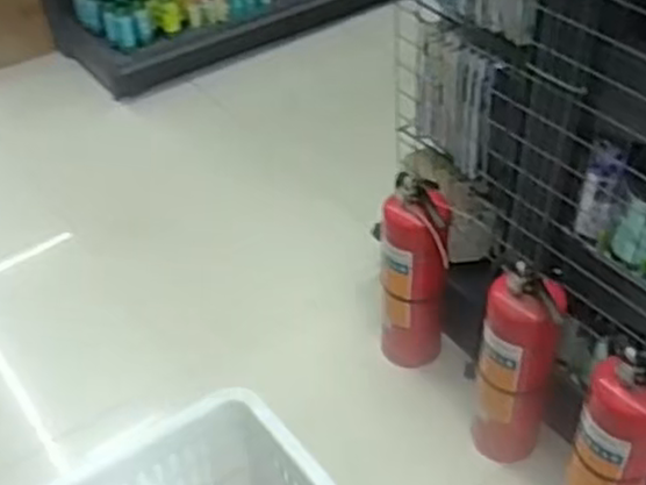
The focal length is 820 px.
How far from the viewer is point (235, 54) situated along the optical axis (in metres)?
2.75

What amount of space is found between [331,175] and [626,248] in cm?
164.2

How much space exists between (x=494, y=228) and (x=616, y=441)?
49.0 centimetres

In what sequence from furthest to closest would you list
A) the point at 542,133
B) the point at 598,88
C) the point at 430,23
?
the point at 430,23 → the point at 542,133 → the point at 598,88

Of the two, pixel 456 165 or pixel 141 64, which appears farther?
pixel 141 64

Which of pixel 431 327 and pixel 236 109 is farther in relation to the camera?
pixel 236 109

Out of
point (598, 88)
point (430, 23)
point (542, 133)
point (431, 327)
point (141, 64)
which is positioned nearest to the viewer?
point (598, 88)

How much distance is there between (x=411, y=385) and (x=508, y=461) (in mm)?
285

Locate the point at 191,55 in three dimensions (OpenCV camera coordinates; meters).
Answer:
(-0.423, -0.601, 2.679)

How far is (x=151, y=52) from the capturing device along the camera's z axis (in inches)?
101.44

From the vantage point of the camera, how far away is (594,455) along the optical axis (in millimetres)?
1271

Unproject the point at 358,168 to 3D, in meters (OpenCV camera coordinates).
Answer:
(0.121, -0.252, 2.800)

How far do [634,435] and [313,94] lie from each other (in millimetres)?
1804

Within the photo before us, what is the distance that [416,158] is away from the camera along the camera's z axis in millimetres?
1630

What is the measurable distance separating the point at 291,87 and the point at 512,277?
5.221 feet

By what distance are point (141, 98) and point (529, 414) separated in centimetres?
171.9

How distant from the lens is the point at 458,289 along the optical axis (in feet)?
5.53

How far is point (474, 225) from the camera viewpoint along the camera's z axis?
159.8cm

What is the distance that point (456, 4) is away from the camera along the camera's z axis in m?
1.37

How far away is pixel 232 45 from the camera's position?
2738mm

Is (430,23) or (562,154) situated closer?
(562,154)

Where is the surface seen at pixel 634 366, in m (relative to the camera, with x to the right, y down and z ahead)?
(0.447, 0.178, 1.166)

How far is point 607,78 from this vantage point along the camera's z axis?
115.1cm
